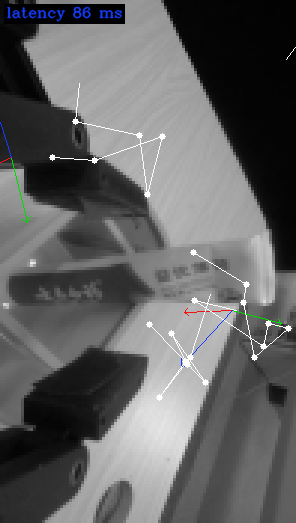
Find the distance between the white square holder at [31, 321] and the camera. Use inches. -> 8.7 in from the camera.
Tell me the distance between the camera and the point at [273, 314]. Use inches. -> Its depth is about 82.4 in.
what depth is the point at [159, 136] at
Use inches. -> Looks like 14.4 in.
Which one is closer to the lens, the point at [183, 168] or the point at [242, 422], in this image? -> Going with the point at [183, 168].
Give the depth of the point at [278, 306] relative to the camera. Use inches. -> I'd say 84.9 in.
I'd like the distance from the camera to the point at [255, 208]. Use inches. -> It's about 21.8 in away.
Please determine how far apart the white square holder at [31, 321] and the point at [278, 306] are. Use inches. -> roughly 89.4 in
